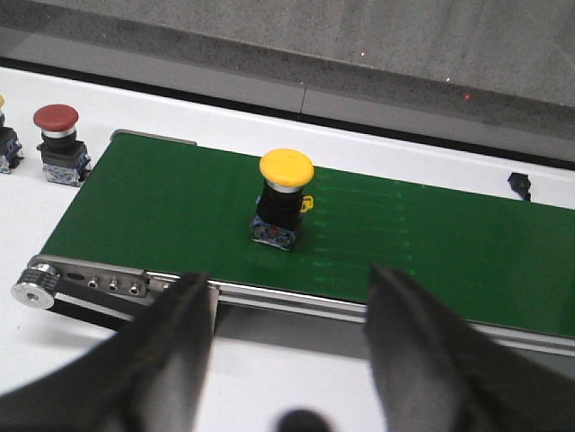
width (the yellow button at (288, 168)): 1.5 inches
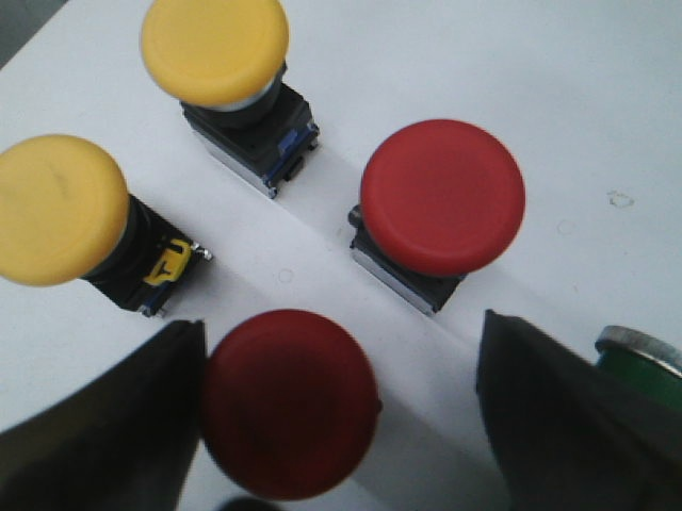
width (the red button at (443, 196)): 1.5 inches
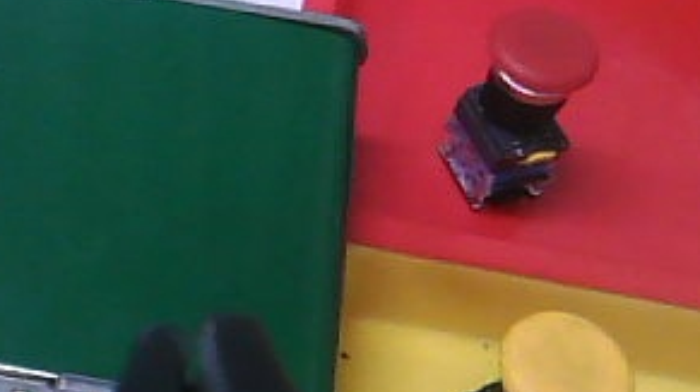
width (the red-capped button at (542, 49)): 1.4 inches
